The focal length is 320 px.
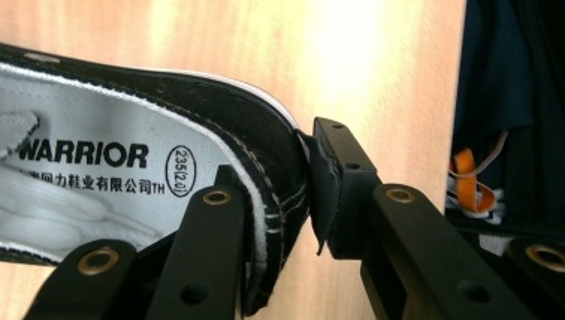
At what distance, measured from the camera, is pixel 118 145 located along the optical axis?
0.138 m

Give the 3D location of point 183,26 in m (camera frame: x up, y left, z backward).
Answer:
(0.069, 0.051, -0.163)

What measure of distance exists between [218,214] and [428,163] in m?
0.145

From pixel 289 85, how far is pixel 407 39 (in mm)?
68

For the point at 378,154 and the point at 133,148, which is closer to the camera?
the point at 133,148

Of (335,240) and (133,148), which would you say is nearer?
(335,240)

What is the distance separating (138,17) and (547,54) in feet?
0.834

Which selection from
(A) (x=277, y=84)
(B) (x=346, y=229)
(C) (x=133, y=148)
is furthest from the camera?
(A) (x=277, y=84)

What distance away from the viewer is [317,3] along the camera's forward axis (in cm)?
16.9

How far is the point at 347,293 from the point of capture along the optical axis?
0.185 m

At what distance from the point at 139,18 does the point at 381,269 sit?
16.0 cm

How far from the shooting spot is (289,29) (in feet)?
0.553

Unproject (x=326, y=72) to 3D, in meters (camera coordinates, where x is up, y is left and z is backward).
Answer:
(0.046, -0.023, -0.172)

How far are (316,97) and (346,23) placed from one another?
0.042m

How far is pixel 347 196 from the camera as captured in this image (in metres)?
0.084

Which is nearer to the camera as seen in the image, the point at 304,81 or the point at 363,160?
the point at 363,160

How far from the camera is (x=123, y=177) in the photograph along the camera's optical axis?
5.50 inches

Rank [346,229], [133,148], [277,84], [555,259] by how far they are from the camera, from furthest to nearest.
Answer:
[277,84]
[133,148]
[346,229]
[555,259]

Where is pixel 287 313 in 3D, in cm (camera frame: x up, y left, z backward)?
(-8.6, -0.3, -18.2)

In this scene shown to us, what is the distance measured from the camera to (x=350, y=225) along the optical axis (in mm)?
86

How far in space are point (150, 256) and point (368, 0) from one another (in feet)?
0.541

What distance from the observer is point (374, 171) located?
83 millimetres

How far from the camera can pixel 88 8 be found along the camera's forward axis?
15.7 centimetres
